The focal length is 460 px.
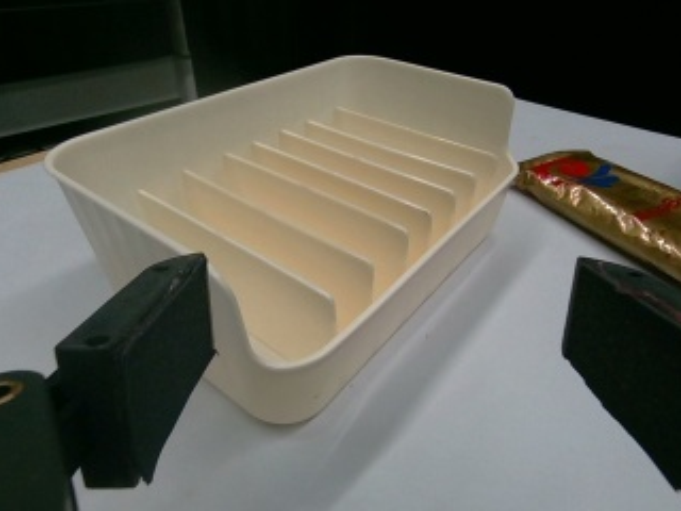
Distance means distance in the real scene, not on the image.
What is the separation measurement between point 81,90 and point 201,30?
0.471 metres

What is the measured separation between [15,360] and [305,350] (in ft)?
0.482

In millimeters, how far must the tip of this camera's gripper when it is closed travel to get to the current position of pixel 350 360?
95

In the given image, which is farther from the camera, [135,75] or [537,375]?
[135,75]

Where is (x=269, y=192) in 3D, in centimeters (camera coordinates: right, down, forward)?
(-4.0, -3.6, 26.3)

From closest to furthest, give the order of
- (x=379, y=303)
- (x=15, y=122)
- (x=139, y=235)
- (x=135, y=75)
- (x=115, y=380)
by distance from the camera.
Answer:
(x=115, y=380), (x=139, y=235), (x=379, y=303), (x=15, y=122), (x=135, y=75)

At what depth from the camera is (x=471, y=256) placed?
0.301 metres

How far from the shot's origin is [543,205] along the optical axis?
35.6 centimetres

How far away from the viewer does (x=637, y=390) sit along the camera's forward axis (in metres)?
0.077

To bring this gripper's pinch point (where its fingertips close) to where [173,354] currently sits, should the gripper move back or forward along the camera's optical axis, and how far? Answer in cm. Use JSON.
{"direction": "back", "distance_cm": 3.4}

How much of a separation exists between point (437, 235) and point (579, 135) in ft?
1.021

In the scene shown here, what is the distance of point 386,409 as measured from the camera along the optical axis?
0.209 meters

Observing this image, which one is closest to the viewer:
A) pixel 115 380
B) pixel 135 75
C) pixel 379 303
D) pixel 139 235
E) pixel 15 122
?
pixel 115 380

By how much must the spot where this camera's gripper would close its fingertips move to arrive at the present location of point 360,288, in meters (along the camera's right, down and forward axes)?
(-0.001, 0.007, 0.094)

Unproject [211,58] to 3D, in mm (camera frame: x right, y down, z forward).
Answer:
(-484, -741, 1735)

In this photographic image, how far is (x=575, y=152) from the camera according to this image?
1.248ft

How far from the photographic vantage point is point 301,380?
0.175 m

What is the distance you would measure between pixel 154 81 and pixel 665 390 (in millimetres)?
1911

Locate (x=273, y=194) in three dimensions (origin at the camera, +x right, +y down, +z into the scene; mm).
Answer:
(-38, -34, 261)

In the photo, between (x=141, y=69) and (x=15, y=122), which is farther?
(x=141, y=69)

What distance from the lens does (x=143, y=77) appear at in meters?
1.676

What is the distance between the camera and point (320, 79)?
1.041 ft

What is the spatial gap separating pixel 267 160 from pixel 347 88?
0.097 meters

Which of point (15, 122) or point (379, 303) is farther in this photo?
point (15, 122)

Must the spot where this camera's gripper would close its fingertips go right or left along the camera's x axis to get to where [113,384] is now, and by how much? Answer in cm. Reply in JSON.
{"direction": "left", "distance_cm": 4.1}

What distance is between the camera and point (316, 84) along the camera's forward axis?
0.316 metres

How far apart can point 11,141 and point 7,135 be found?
4.6cm
